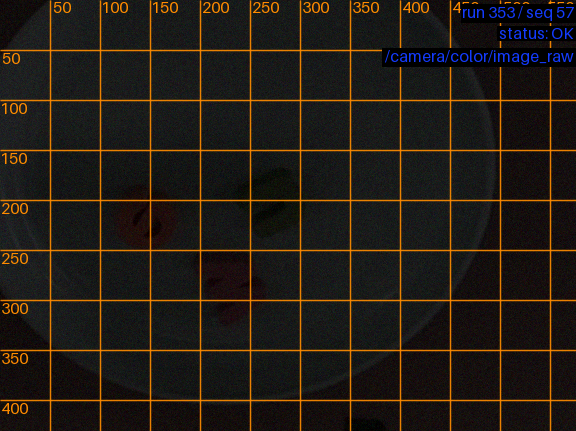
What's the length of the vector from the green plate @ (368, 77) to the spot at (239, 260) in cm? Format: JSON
{"answer_cm": 9.2}
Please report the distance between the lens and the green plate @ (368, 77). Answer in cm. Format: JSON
{"answer_cm": 29.2}
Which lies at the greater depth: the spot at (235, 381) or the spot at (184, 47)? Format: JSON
{"answer": "spot at (235, 381)"}
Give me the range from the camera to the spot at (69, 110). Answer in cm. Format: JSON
{"answer_cm": 28.4}
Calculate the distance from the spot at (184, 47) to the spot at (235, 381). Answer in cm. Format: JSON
{"answer_cm": 14.7}
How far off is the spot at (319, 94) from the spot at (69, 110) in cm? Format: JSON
{"answer_cm": 9.7}
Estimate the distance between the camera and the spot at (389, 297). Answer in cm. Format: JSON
{"answer_cm": 32.7}
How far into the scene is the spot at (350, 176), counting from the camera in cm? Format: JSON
{"answer_cm": 31.1}
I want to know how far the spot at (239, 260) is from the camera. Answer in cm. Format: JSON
{"answer_cm": 31.8}
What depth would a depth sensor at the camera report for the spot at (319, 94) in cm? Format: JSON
{"answer_cm": 29.4}
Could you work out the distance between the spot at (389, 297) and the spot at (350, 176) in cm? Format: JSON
{"answer_cm": 5.5}
